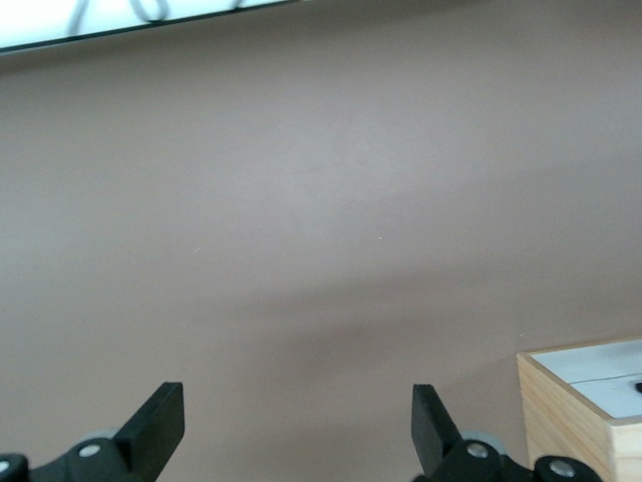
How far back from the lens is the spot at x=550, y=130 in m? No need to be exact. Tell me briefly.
The z-distance from the camera to the spot at x=550, y=130 is 0.54 m.

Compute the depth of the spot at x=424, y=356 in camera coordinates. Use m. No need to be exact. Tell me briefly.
The spot at x=424, y=356 lies at roughly 0.58 m from the camera.

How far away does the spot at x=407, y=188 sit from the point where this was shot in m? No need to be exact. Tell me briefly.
Along the camera's viewing axis, the spot at x=407, y=188 is 0.56 m out.

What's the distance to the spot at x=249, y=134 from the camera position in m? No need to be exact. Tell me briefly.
From the lens, the spot at x=249, y=134 is about 0.55 m away.

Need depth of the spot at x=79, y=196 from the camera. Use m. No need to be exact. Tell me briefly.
Along the camera's viewing axis, the spot at x=79, y=196 is 0.57 m out.

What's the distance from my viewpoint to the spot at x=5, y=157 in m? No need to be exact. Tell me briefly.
Looking through the camera, the spot at x=5, y=157 is about 0.57 m away.

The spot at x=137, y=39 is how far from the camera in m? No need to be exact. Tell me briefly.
From where the picture was taken, the spot at x=137, y=39 is about 0.55 m away.

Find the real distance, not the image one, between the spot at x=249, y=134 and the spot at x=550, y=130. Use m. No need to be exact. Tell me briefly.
The spot at x=249, y=134 and the spot at x=550, y=130 sit about 0.43 m from each other.

